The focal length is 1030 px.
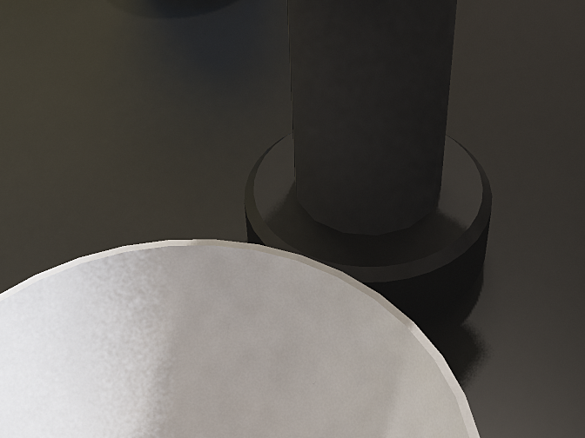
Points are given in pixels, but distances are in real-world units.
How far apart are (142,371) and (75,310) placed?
0.107ft

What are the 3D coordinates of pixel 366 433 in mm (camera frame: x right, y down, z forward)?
(24, 71, 343)

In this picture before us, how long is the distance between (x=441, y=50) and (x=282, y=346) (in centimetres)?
11.6

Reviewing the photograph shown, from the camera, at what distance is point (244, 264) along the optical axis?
0.362 meters

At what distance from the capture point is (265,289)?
14.30 inches

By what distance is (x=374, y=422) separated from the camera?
34.1 cm

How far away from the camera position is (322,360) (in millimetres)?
357

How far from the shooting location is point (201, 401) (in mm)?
369

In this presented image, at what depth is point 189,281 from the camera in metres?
0.367

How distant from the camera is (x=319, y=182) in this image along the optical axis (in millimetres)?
381

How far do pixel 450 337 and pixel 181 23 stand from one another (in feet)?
0.834

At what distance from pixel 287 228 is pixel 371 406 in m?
0.082

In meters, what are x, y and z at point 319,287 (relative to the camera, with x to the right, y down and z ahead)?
(0.009, 0.023, 0.354)

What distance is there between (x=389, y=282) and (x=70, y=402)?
0.122m

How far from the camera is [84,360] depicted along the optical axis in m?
0.364

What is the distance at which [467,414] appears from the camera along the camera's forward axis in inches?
12.09

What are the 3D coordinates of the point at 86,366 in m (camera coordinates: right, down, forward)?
(-0.073, 0.052, 0.364)
